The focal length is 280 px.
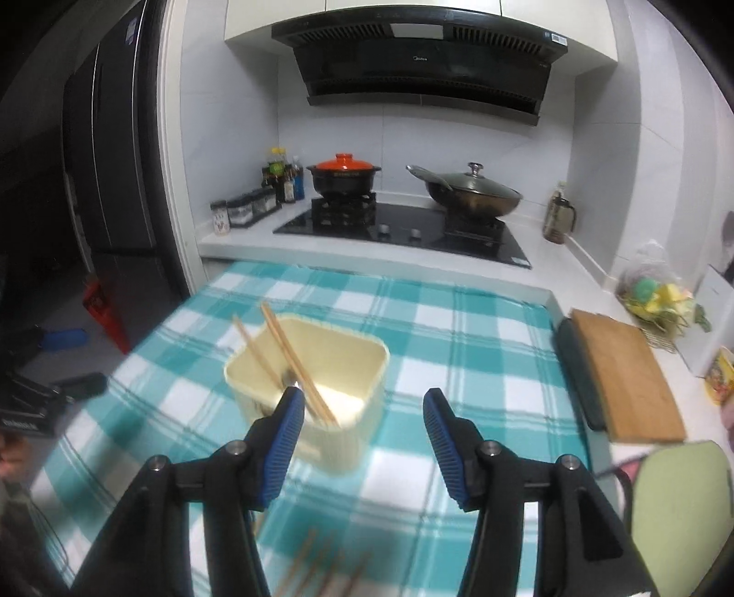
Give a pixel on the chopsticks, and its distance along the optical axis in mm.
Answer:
[295, 361], 333 mm

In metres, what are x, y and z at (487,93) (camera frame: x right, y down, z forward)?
(0.433, -0.777, 0.672)

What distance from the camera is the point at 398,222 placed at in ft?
2.82

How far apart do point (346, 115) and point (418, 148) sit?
327 millimetres

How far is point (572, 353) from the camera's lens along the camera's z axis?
404 mm

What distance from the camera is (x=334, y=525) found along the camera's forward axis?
0.821ft

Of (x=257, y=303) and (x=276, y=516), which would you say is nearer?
(x=276, y=516)

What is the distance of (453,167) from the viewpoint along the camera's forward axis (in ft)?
3.16

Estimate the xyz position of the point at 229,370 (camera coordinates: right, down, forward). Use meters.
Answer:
(-0.147, 0.058, 0.282)

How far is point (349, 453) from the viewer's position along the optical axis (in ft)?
0.89

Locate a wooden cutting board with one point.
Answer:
(629,381)

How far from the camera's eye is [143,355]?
442 mm

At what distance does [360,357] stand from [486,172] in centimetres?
98.8

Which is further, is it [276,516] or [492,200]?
[492,200]

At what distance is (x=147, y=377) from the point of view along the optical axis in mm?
397

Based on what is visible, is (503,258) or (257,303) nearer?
(257,303)

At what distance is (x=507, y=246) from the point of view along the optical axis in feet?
2.45

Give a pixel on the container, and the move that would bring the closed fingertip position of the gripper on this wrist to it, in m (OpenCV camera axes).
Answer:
(348,362), offset (-0.019, 0.020, 0.226)

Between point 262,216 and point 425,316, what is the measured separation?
714mm

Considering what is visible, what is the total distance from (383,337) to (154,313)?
1.07 meters
